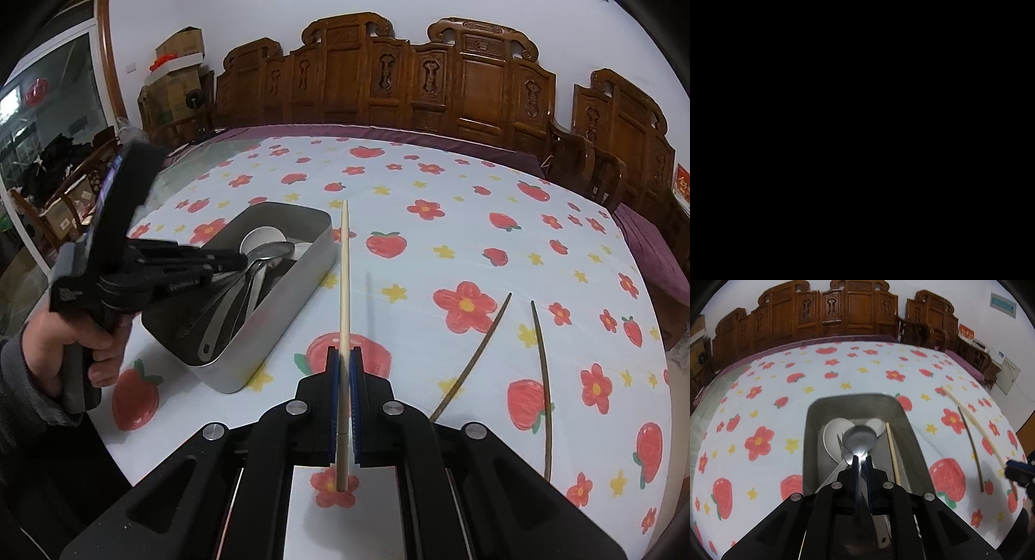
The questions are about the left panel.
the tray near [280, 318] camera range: 0.232 m
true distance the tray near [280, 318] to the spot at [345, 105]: 1.343 m
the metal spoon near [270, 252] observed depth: 0.286 m
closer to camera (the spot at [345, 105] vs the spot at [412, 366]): The spot at [412, 366]
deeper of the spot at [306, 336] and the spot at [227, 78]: The spot at [227, 78]
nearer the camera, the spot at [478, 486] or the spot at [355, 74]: The spot at [478, 486]
